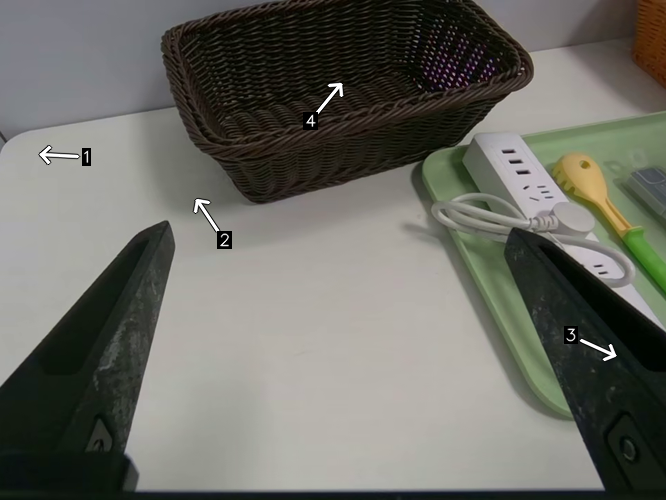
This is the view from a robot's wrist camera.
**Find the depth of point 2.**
16.6 inches.

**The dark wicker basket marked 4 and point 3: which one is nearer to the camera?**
Point 3.

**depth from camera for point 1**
18.3 inches.

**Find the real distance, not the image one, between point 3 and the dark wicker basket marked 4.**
18.9 inches.

